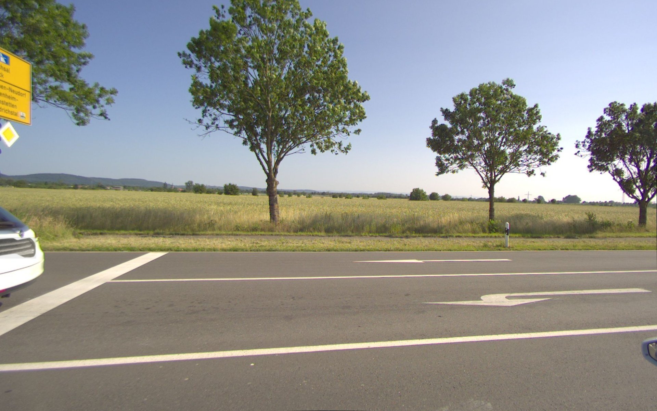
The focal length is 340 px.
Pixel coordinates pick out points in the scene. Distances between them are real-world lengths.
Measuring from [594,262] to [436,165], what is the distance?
15.3 m

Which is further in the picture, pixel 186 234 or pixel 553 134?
pixel 553 134

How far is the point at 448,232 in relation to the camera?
20365mm

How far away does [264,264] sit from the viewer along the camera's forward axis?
25.4 ft

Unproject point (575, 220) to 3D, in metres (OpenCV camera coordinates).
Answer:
(18.41, 0.91, 25.38)

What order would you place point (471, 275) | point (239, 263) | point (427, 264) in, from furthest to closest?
point (427, 264), point (239, 263), point (471, 275)

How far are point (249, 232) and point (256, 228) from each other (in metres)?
0.66

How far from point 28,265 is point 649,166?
32.5 metres

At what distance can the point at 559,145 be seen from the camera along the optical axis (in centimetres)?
2200

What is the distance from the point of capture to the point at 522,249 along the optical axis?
40.5 ft

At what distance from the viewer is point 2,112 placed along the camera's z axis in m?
10.4

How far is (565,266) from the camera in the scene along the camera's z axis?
8.56m

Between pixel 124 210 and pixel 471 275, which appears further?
pixel 124 210

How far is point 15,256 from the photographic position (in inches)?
136

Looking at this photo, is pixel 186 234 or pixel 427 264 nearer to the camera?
pixel 427 264

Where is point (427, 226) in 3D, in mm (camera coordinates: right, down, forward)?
(6347, 1145, 22174)

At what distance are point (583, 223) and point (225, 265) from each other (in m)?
28.1

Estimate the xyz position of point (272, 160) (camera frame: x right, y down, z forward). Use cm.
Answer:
(-333, -260, 1914)

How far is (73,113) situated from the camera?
18407 mm

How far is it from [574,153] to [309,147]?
68.8ft

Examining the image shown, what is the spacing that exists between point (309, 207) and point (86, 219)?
47.9 ft

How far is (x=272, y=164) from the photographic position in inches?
760

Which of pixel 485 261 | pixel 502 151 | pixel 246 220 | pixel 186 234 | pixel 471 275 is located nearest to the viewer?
pixel 471 275
